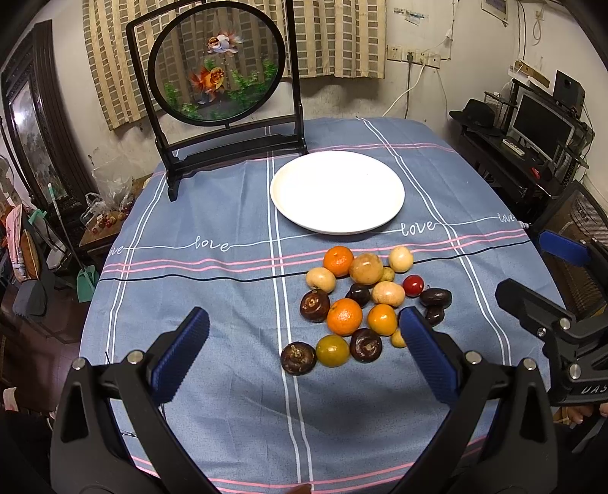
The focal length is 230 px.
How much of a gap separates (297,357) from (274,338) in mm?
49

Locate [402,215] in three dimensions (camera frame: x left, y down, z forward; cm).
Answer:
(-18.5, -4.7, 40.7)

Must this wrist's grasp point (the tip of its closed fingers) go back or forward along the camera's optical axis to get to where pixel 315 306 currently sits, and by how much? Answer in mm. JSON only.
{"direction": "forward", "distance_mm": 158}

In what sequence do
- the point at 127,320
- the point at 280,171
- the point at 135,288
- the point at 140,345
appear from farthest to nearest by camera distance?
the point at 280,171 > the point at 135,288 > the point at 127,320 > the point at 140,345

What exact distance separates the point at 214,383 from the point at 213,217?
1.017 feet

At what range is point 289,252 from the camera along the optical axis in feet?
1.234

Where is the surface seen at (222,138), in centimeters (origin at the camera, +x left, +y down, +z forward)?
(24.4, -30.8, 62.3)

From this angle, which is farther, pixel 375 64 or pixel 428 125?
pixel 428 125

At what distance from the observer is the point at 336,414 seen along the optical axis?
8.31 inches

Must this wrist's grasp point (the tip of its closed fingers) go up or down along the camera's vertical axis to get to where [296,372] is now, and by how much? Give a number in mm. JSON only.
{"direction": "down", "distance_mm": 121}

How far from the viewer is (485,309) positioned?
0.894 ft

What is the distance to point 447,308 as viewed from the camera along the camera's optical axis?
11.21 inches

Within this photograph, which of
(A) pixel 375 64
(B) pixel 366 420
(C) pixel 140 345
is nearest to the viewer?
(B) pixel 366 420

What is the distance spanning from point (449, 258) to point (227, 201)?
1.441ft

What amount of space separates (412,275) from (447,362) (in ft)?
0.860

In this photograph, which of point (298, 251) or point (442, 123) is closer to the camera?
point (298, 251)

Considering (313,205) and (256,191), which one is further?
(256,191)

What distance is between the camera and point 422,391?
214mm

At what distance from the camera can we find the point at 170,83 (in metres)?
0.358

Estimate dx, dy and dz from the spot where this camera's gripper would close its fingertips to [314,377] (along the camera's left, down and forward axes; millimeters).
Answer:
(-13, 130, 116)

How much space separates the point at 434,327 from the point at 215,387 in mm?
300

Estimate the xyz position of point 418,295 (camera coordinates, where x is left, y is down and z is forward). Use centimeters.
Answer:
(-16.5, 7.8, 30.2)

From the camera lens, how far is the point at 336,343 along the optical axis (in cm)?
24.8

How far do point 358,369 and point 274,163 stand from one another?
487 mm

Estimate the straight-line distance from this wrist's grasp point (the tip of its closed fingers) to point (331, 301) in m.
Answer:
0.199

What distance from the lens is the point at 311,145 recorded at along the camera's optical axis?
1.925ft

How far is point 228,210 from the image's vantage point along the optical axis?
0.447 meters
